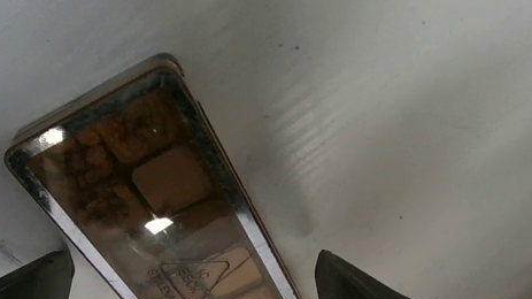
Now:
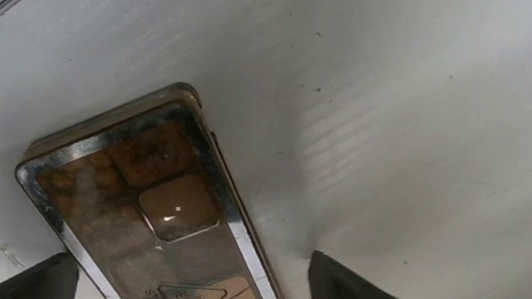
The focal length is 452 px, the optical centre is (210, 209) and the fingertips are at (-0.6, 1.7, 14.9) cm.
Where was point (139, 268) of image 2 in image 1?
[139, 249]
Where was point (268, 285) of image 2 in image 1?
[269, 252]
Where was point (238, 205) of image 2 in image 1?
[230, 171]
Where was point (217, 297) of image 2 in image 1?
[220, 270]
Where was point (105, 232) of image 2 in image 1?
[101, 214]
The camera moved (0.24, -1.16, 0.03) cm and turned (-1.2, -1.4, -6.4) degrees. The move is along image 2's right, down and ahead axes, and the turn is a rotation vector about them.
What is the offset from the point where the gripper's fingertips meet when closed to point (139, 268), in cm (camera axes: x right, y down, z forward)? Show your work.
In image 1: (139, 249)
Lens distortion: small
With the camera's turn undone = (139, 249) rotated by (1.2, 1.4, 6.4) degrees = (147, 232)
Shift in y = 232 − 268 = -36 px
Pixels from centre = 232 − 209 = 23 px
Depth = (focal length × move down − pixels from centre × move ahead) ÷ shift = (452 × (-1.16) − 23 × 0.03) ÷ (-36) = (-524.32 − 0.69) ÷ (-36) = -525.01 ÷ (-36) = 14.6 cm
Right of the camera = (x − centre x) × depth ÷ focal length = (139 − 210) × 14.6 ÷ 452 = -2.3 cm
Down from the camera = (y − centre y) × depth ÷ focal length = (268 − 209) × 14.6 ÷ 452 = 1.9 cm
From the fingertips = (right, down, depth) − fingertips = (-2.3, 1.9, 14.6) − (-0.6, 1.7, 14.9) = (-1.7, 0.2, -0.3) cm
Would closing now pinch that exact spot? yes
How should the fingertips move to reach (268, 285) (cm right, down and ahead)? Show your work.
In image 1: (269, 252)
Lens distortion: small
With the camera's turn undone = (269, 252) rotated by (1.2, 1.4, 6.4) degrees = (275, 250)
Shift in y = 250 − 285 = -35 px
Pixels from centre = 250 − 209 = 41 px
Depth = (focal length × move down − pixels from centre × move ahead) ÷ shift = (452 × (-1.16) − 41 × 0.03) ÷ (-35) = (-524.32 − 1.23) ÷ (-35) = -525.55 ÷ (-35) = 15.0 cm
Right of the camera = (x − centre x) × depth ÷ focal length = (268 − 210) × 15.0 ÷ 452 = 1.9 cm
Down from the camera = (y − centre y) × depth ÷ focal length = (285 − 209) × 15.0 ÷ 452 = 2.5 cm
From the fingertips = (right, down, depth) − fingertips = (1.9, 2.5, 15.0) − (-0.6, 1.7, 14.9) = (2.5, 0.8, 0.1) cm
Would closing now pinch that exact spot? maybe
